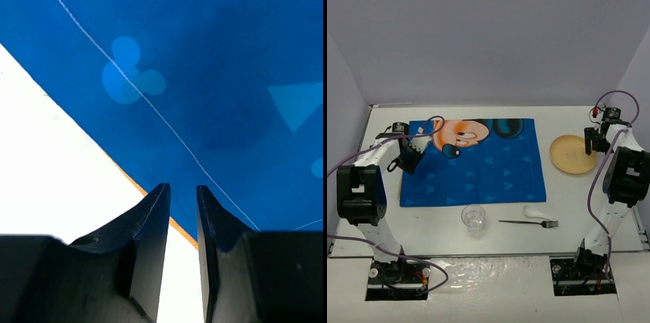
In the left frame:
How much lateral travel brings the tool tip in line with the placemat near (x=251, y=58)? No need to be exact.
Approximately 35 mm right.
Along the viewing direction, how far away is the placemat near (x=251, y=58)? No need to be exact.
Somewhere near 137 mm.
